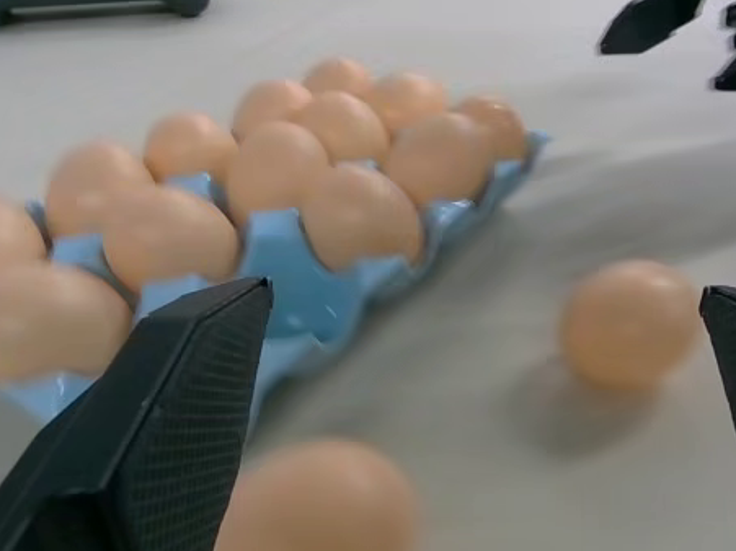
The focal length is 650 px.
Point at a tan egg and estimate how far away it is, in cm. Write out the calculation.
Position in the image: (41, 320)
Edge pixels: (40, 264), (46, 375)
Apparent span = sqrt((46 - 40)^2 + (375 - 264)^2) = 111 px
Physical span ≈ 3.2 cm
Depth = focal length * physical span / apparent span = 650 * 3.2 / 111 = 18.7 cm
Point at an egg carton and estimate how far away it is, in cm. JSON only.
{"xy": [320, 307], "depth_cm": 21.9}
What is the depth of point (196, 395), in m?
0.071
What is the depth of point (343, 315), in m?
0.216
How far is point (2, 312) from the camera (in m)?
0.179
